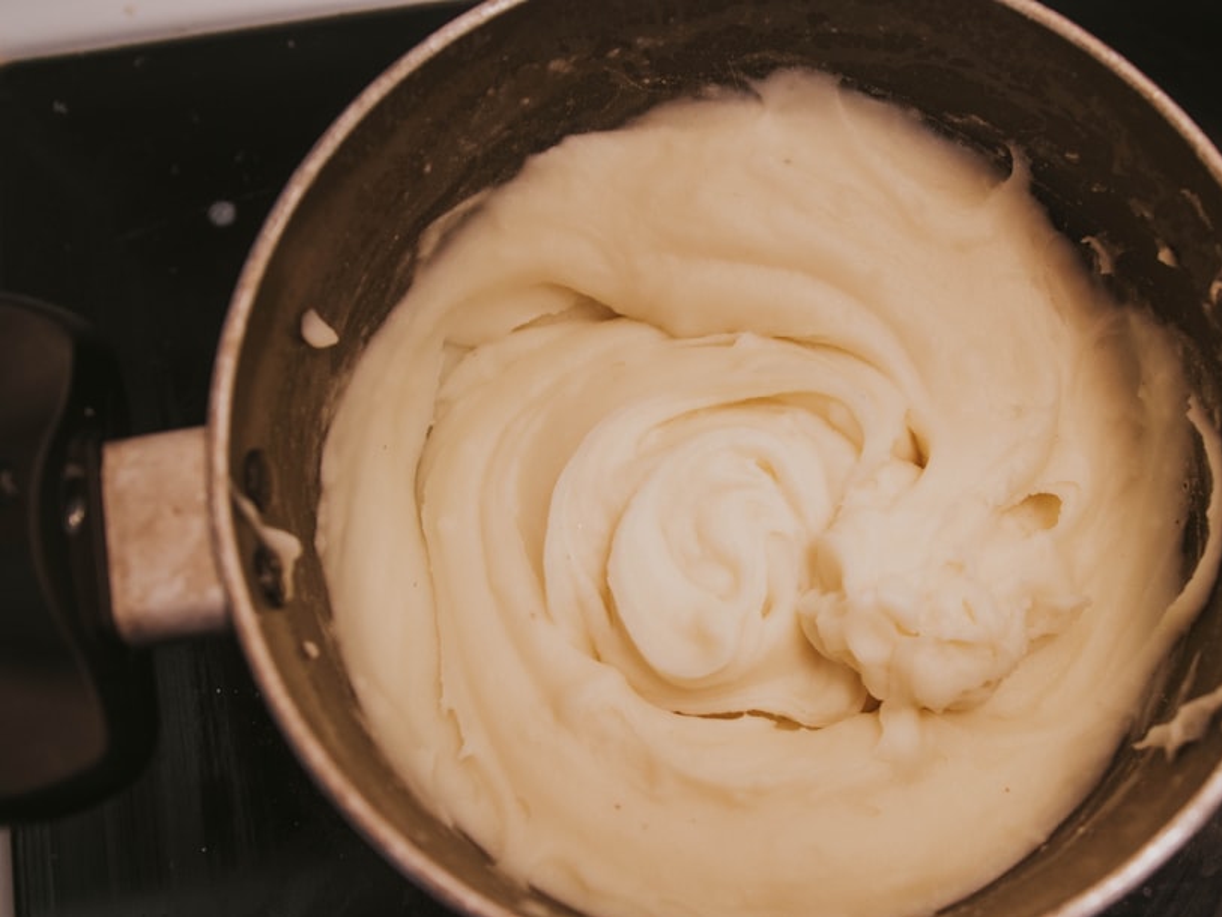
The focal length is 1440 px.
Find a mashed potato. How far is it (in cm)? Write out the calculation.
Position in the image: (758, 522)
Endpoints: (349, 666), (1179, 366)
Size in the image = √((1179 − 349)² + (666 − 366)²) = 883 px
Physical size ≈ 17.5 cm
Distance = focal length × physical size / size in the image = 1440 × 17.5 / 883 = 28.5 cm
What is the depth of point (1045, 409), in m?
0.287
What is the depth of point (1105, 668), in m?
0.279
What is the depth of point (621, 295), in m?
0.297
